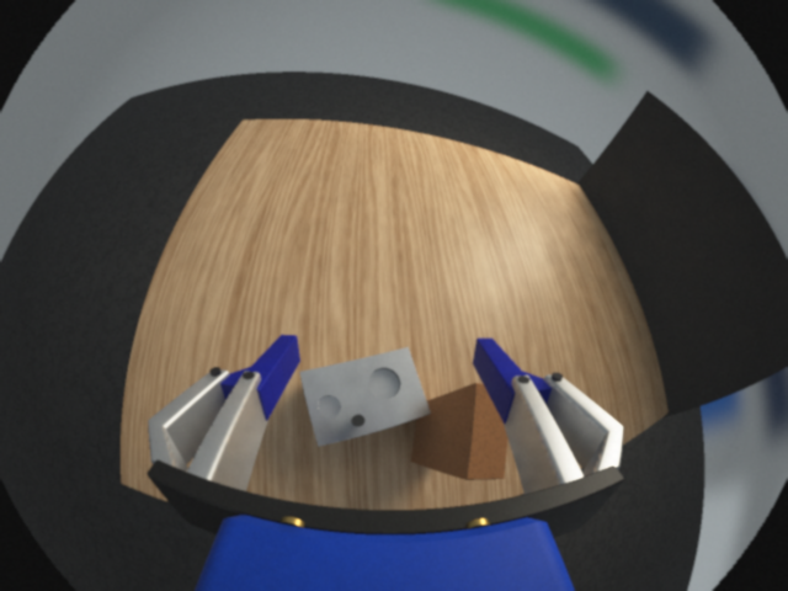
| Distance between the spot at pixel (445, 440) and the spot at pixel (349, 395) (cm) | 10 |
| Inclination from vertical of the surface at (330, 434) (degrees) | 90 |
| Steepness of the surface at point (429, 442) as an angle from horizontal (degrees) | 90 |
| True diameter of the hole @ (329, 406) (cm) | 2 |
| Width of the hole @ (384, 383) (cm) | 3 |
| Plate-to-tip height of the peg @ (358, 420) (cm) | 2 |
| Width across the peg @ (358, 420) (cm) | 1 |
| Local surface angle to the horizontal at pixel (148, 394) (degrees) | 0 |
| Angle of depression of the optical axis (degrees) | 59 |
